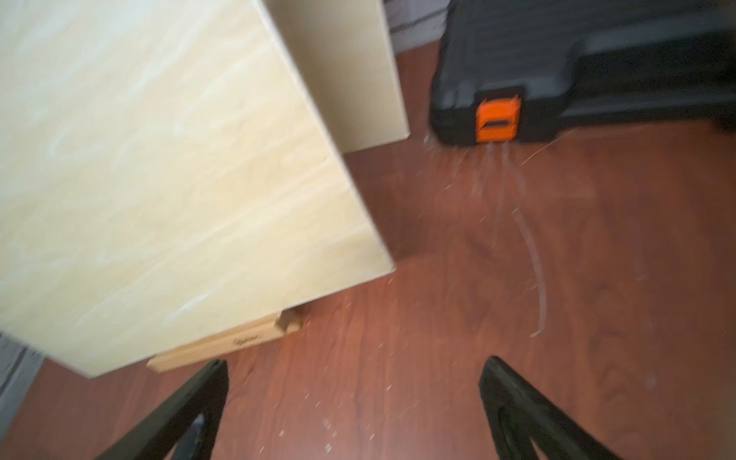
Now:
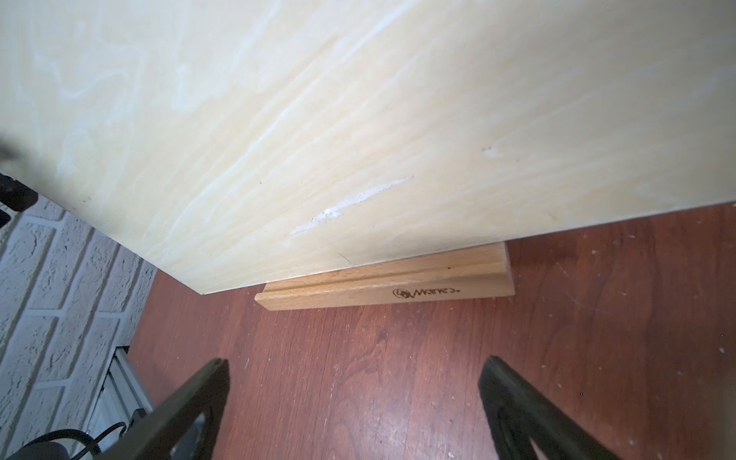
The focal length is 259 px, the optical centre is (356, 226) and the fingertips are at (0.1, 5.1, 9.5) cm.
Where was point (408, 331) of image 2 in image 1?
[266, 363]
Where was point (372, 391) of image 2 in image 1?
[242, 408]
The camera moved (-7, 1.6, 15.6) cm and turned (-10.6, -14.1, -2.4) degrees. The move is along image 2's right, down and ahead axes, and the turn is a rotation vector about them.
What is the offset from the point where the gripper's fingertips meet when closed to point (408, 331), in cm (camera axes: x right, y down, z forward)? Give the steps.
Same point in image 1: (266, 363)
Lens distortion: small
Without the rotation = (266, 363) rotated by (10.6, 14.1, 2.4) degrees = (333, 299)
Disparity in x = 333 - 408 = -75 px
Pixels from centre = 333 - 356 = -23 px
Depth = (focal length * move right - pixels from centre * move ahead) / disparity = (259 * (-7) - (-23) * 15.6) / (-75) = (-1813 - (-358.8)) / (-75) = -1454.2 / (-75) = 19.4 cm
Right of the camera ~ 3.9 cm
Down from the camera ~ 7.3 cm
From the fingertips = (right, down, depth) - fingertips = (3.9, 7.3, 19.4) - (0.1, 5.1, 9.5) = (3.8, 2.2, 9.9) cm
Would the fingertips close on that exact spot? no
